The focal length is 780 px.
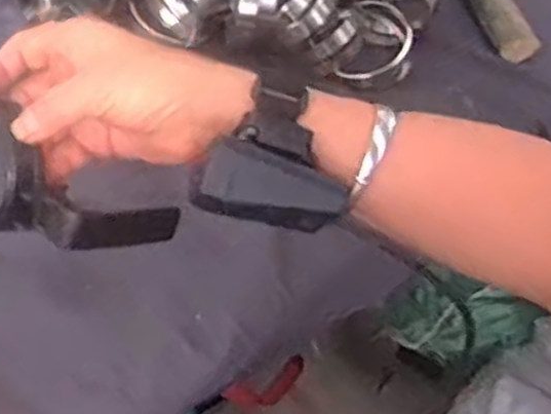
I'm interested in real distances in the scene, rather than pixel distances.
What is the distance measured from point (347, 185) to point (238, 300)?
0.123 m

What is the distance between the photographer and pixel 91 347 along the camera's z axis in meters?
0.445

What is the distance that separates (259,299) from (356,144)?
0.134 m

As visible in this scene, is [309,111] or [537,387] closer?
[309,111]

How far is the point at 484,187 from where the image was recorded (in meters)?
0.383

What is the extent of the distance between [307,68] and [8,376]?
0.311 meters

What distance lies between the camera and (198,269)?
477 millimetres

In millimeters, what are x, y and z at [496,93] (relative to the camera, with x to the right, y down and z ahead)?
(163, -86, 621)

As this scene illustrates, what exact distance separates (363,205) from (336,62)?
9.52 inches

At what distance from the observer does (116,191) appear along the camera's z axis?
1.690ft

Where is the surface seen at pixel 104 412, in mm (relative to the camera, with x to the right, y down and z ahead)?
(-96, 114, 434)

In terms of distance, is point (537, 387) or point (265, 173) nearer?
point (265, 173)

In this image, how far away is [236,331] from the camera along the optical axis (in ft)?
1.533

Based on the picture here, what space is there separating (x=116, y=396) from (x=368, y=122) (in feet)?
0.666

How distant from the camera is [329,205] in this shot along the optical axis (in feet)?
1.241

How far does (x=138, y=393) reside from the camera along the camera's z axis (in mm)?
439

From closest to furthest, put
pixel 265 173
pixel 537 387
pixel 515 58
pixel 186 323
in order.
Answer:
1. pixel 265 173
2. pixel 186 323
3. pixel 515 58
4. pixel 537 387

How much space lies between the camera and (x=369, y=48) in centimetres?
63.4

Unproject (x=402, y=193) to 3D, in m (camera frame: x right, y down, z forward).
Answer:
(0.059, -0.007, 0.388)

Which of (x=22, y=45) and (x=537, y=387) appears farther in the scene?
(x=537, y=387)

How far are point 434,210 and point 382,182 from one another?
1.06 inches

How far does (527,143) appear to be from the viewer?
0.397 m

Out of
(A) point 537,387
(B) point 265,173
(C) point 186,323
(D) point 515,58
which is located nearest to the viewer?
(B) point 265,173
